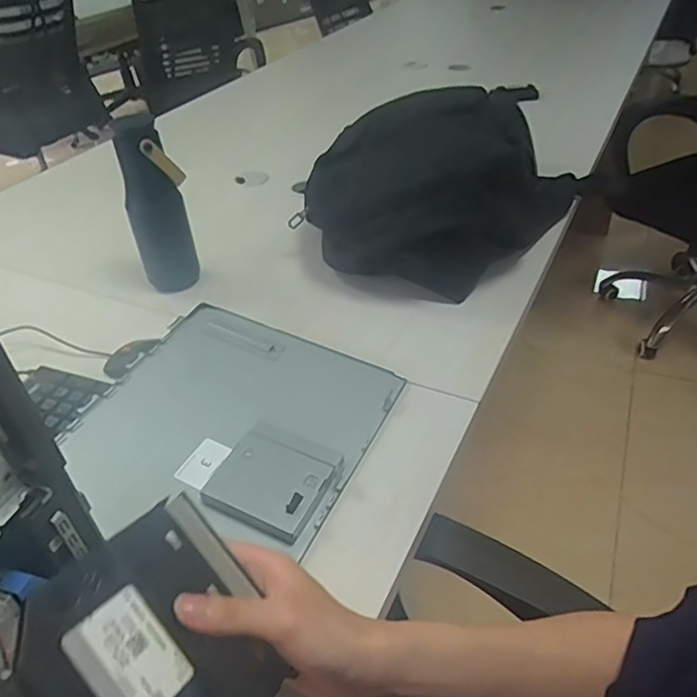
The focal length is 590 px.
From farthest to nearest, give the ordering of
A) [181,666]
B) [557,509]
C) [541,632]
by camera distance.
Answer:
[557,509] → [541,632] → [181,666]

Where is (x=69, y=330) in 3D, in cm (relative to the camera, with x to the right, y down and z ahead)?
(-38.1, -2.5, 80.8)

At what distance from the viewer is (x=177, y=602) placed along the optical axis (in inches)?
13.67

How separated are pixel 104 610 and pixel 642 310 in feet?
7.197

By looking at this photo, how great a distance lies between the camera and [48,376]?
648mm

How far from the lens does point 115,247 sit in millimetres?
833

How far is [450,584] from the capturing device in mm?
624

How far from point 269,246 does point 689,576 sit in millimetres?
1213

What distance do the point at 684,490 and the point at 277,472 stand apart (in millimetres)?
1347

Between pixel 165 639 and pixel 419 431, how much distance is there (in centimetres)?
31.2

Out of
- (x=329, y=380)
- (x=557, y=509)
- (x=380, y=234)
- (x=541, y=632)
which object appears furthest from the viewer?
(x=557, y=509)

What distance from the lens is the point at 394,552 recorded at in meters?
0.506

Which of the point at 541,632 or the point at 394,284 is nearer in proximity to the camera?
the point at 541,632

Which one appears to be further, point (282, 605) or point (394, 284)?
point (394, 284)

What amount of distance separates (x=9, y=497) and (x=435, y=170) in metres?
0.561

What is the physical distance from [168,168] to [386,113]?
316mm

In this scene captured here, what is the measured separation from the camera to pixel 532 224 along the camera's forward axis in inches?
33.52

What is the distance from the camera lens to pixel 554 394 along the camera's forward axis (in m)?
1.703

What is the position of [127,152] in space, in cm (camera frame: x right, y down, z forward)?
(-25.9, -23.0, 69.4)

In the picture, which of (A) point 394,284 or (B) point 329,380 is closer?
(B) point 329,380

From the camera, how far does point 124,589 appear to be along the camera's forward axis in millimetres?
345

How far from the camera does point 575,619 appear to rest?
44.7cm

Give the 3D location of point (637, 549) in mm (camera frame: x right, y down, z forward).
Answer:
(679, 473, 1393)
